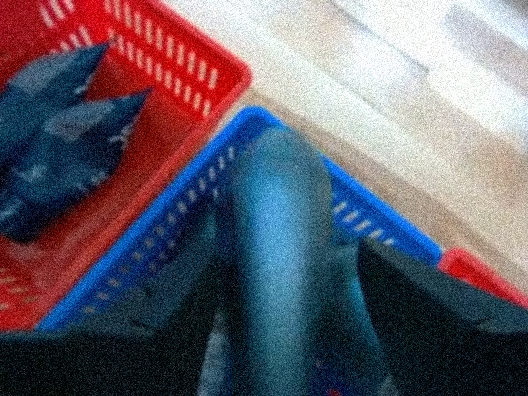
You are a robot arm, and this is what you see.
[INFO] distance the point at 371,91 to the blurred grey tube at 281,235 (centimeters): 18.2
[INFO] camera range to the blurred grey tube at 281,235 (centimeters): 10.3
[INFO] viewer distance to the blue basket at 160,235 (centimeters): 15.5
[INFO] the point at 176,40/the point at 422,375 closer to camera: point at 422,375
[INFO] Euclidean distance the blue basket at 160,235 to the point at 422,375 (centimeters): 11.5
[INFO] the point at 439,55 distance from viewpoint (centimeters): 26.9
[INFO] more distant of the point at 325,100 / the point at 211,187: point at 325,100
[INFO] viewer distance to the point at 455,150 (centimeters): 24.8
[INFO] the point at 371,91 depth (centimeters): 24.8
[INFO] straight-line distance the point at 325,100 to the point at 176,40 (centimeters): 10.7
